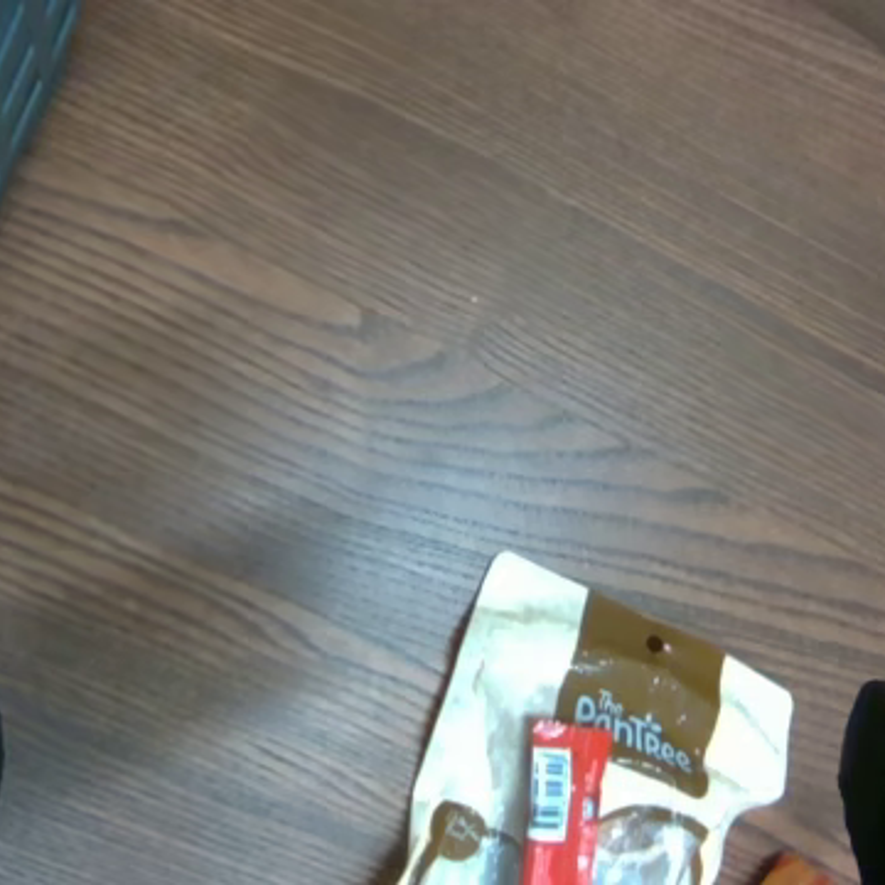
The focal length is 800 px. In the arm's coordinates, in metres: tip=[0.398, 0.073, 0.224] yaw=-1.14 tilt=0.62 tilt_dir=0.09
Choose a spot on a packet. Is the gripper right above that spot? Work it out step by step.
Packet: pixel (571, 662)
Where the gripper would land: (271, 598)
Gap right in the picture ≈ 0.119 m
Gap up in the picture ≈ -0.026 m
Picture right, in the arm's axes = (cos(yaw), sin(yaw)) = (cos(-1.14), sin(-1.14)) = (0.418, -0.909)
Picture up, in the arm's axes = (-sin(yaw), cos(yaw)) = (0.909, 0.418)
Move = gap right · picture right + gap up · picture up = 0.119 · (0.418, -0.909) + (-0.026) · (0.909, 0.418) = (0.026, -0.119) m
Goal = tip + move = (0.398, 0.073) + (0.026, -0.119) = (0.424, -0.046) m
Length of the move = √(0.026² + (-0.119)²) = 0.122 m
Lined up (within 0.02 m)? 0.122 ≥ 0.02, so no
